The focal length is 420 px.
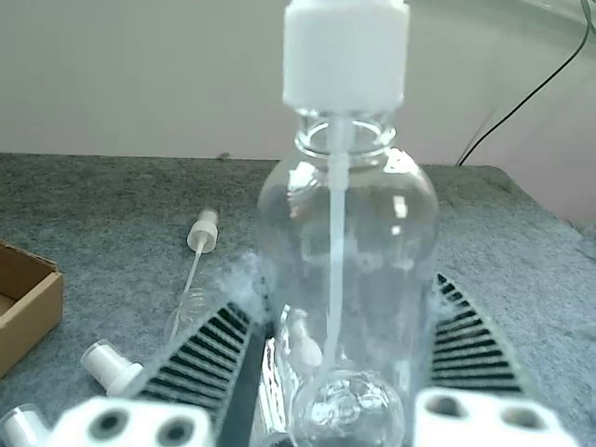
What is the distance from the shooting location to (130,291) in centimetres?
29.5

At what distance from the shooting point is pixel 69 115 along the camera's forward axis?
38.0 cm

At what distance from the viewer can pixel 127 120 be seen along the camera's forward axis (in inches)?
15.96

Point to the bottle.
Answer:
(347, 242)

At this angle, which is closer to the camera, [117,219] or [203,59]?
[117,219]

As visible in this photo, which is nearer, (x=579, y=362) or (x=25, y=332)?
(x=25, y=332)

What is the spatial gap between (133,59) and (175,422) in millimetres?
368

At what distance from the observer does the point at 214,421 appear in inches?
3.29

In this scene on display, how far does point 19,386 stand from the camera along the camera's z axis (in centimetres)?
22.4

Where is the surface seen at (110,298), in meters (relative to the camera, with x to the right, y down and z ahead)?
(-0.127, 0.051, 0.286)

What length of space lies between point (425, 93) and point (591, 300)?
30.7 cm

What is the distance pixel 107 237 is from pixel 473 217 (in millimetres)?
423

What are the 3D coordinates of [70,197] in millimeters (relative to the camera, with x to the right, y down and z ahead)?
(-193, -21, 357)

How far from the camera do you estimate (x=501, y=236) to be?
1.682ft

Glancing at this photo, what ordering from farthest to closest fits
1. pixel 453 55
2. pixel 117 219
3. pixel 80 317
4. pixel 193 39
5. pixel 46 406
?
pixel 453 55 > pixel 193 39 > pixel 117 219 > pixel 80 317 > pixel 46 406

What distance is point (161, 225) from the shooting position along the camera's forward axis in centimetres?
36.1

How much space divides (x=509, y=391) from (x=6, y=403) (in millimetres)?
241

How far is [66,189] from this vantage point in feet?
1.20
